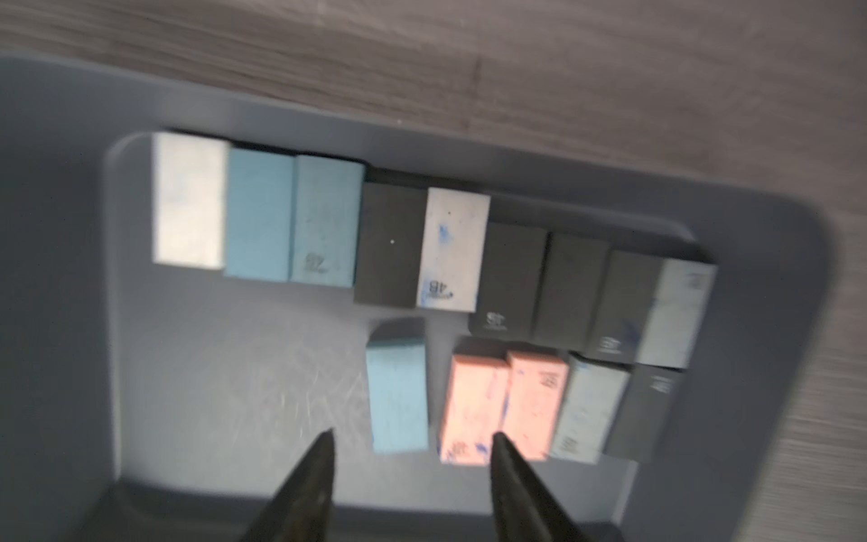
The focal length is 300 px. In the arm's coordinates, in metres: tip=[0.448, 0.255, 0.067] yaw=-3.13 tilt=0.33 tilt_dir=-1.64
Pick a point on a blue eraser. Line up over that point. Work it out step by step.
Blue eraser: at (398, 398)
Going straight down, the gripper lands at: (419, 391)
Error right in the image ≈ -0.009 m
Error up in the image ≈ -0.003 m
Image right, in the arm's axes = (cos(yaw), sin(yaw)) = (cos(-3.13), sin(-3.13)) = (-1.000, -0.012)
Image up, in the arm's axes = (-sin(yaw), cos(yaw)) = (0.012, -1.000)
Move = error right · image right + error up · image up = -0.009 · (-1.000, -0.012) + (-0.003) · (0.012, -1.000) = (0.009, 0.003) m
New position = tip + move = (0.448, 0.255) + (0.009, 0.003) = (0.457, 0.258) m
Distance to move = √(0.009² + 0.003²) = 0.009 m
Lined up already (within 0.02 m)? 0.009 < 0.02, so yes
